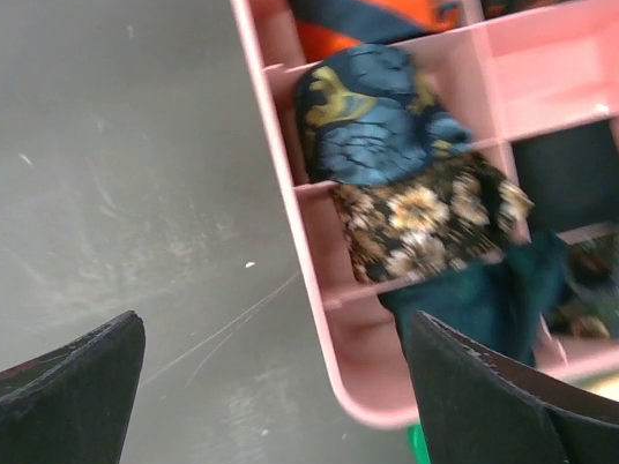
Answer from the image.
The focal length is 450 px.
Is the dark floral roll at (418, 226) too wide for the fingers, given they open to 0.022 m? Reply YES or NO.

YES

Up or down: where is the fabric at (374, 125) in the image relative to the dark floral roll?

Up

